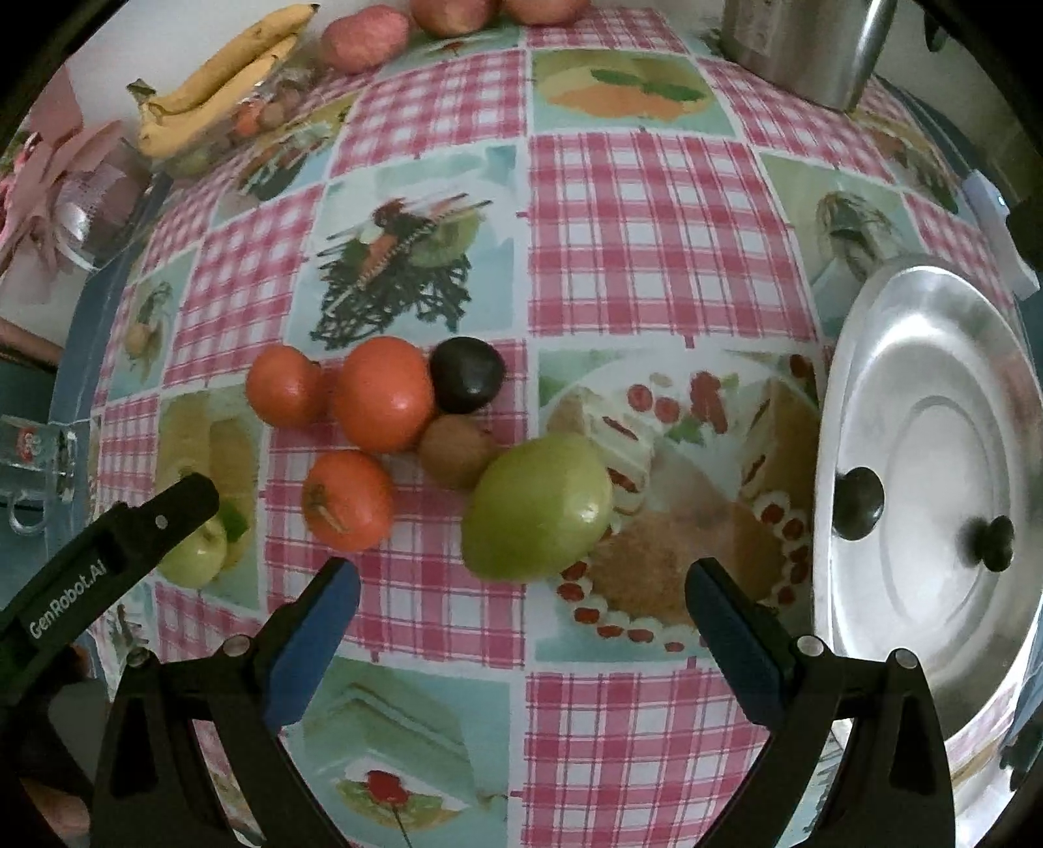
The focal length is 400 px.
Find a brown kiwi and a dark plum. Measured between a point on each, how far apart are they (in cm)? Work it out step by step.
Brown kiwi: pixel (457, 452), depth ~ 12.5 cm
Dark plum: pixel (468, 374), depth ~ 13.2 cm
Offset in the image plane ~ 2.6 cm
Depth offset = 13.2 - 12.5 = 0.7 cm
Straight-line distance = sqrt(offset in the image plane**2 + depth offset**2) = sqrt(2.6**2 + 0.7**2) = 2.7 cm
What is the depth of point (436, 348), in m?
0.134
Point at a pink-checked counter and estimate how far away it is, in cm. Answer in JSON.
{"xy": [652, 216], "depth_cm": 14.8}
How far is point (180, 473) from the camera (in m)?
0.174
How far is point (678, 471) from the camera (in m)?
0.134
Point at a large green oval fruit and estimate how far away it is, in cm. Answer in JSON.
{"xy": [540, 506], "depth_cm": 10.7}
